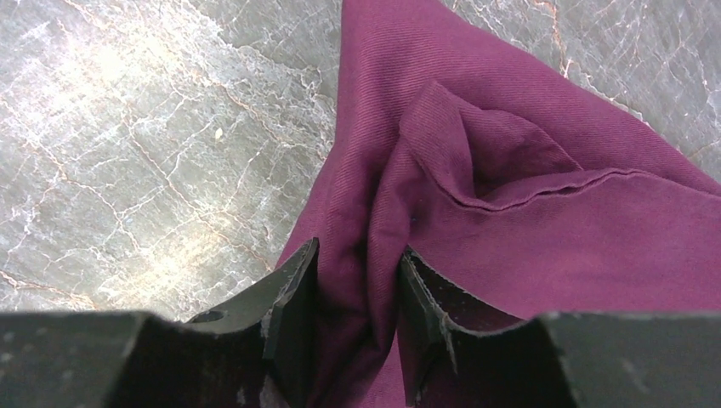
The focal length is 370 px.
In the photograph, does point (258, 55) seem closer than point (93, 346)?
No

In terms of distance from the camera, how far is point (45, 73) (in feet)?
0.515

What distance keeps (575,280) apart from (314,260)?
0.136 m

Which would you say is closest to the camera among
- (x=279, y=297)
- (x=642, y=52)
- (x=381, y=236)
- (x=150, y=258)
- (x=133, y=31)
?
(x=279, y=297)

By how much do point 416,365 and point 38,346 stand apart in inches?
2.84

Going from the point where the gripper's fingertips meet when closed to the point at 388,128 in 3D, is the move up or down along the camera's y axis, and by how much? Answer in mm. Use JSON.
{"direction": "up", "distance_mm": 42}

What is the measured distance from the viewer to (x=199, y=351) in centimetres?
4.3

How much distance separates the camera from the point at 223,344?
0.147 feet

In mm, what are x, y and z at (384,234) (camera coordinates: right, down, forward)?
(8, 9, 116)

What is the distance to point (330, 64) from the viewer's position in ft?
0.593

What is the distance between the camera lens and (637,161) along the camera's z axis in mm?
144

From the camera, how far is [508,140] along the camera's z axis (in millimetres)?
137

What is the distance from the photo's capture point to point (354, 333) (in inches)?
5.00

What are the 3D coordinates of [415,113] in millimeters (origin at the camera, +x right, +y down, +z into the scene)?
(19, -30, 122)

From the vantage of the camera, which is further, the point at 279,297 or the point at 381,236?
the point at 381,236

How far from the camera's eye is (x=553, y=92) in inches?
5.38

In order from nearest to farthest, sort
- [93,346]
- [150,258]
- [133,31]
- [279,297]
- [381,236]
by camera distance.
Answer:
1. [93,346]
2. [279,297]
3. [381,236]
4. [133,31]
5. [150,258]

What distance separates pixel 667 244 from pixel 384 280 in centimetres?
14.4

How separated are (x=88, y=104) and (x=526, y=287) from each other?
0.722 feet

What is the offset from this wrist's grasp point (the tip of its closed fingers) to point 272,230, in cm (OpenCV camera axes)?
(-4.3, -0.3, 4.3)

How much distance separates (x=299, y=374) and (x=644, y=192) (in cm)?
15.1

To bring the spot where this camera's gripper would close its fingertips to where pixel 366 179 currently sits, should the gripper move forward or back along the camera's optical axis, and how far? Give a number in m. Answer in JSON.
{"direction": "back", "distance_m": 0.030}

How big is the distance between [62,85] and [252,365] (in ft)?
0.563

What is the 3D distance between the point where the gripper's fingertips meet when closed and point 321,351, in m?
0.042

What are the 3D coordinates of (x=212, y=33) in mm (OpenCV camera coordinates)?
(-67, -79, 167)

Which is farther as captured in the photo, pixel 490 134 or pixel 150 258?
pixel 150 258

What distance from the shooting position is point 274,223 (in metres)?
0.192
